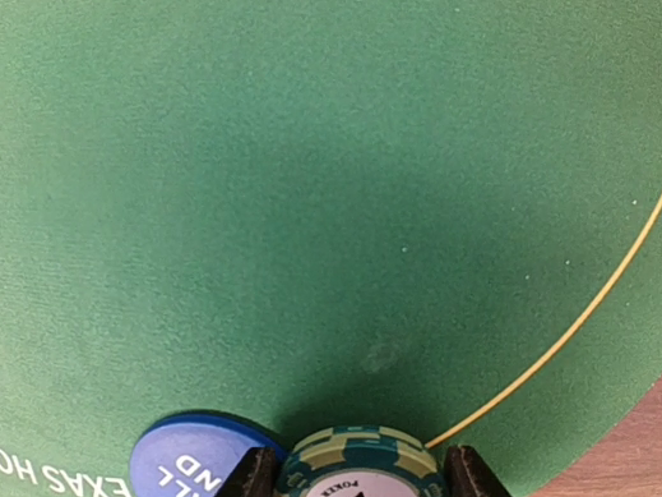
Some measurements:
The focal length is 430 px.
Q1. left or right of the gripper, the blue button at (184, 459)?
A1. Looks like left.

